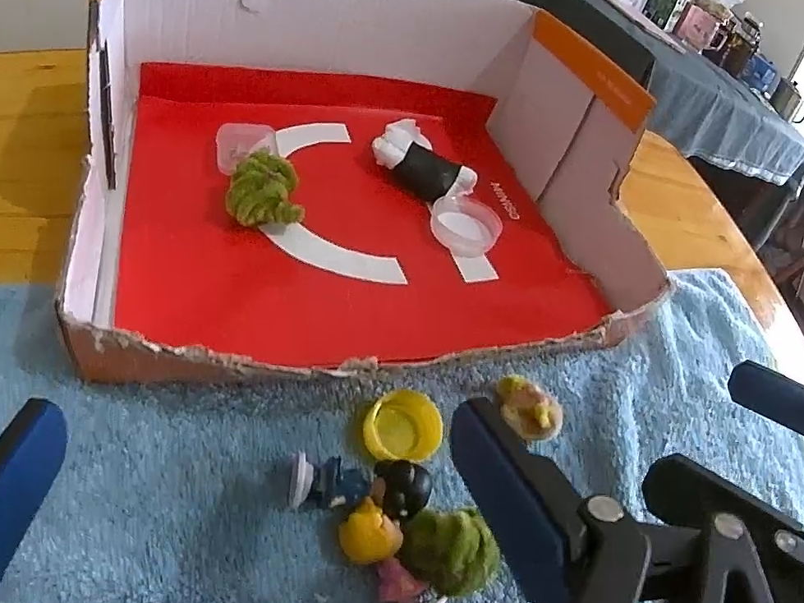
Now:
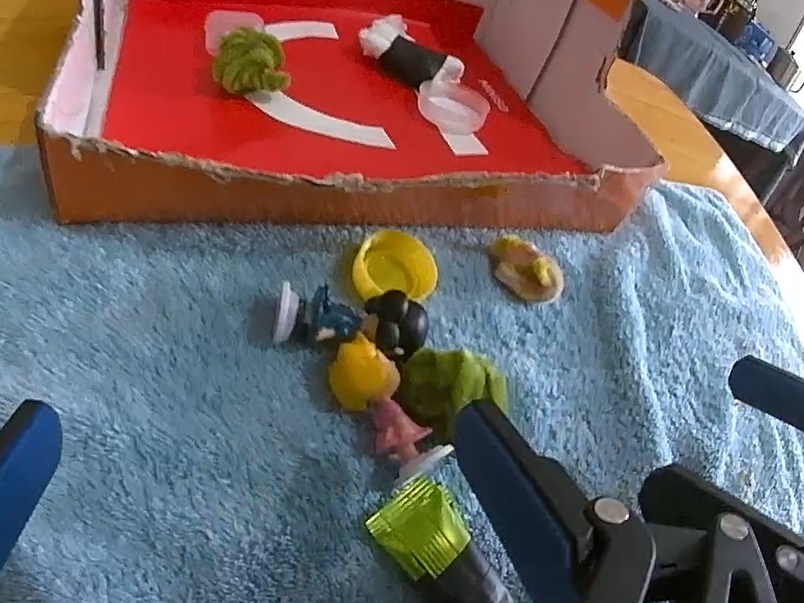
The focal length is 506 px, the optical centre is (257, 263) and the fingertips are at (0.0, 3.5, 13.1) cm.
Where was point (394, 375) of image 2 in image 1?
[398, 538]
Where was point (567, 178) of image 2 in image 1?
[573, 339]
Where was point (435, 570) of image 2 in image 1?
out of view
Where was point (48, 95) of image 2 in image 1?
[65, 272]
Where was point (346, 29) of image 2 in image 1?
[359, 132]
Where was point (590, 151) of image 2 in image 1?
[598, 265]
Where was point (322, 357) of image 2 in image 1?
[333, 515]
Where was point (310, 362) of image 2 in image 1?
[322, 519]
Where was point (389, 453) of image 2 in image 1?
[391, 602]
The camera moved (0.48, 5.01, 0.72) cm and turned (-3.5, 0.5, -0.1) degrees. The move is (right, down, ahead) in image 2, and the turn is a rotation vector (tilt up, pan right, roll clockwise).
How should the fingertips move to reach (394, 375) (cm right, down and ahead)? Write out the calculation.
Match in image 1: (398, 538)
Lens distortion: too large to triangulate
Depth ≈ 14.6 cm
Right of the camera ≈ 4.1 cm
Down from the camera ≈ 3.4 cm
Offset = (right, down, depth) − fingertips = (4.1, 3.4, 14.6) − (0.0, 3.5, 13.1) = (4.1, -0.1, 1.5) cm
Is that point where the fingertips would close? maybe
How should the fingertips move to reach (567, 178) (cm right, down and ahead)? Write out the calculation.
Match in image 1: (573, 339)
Lens distortion: too large to triangulate
Depth ≈ 15.9 cm
Right of the camera ≈ 11.4 cm
Down from the camera ≈ -3.1 cm
Offset = (right, down, depth) − fingertips = (11.4, -3.1, 15.9) − (0.0, 3.5, 13.1) = (11.4, -6.6, 2.8) cm
Is that point where the fingertips would close? no
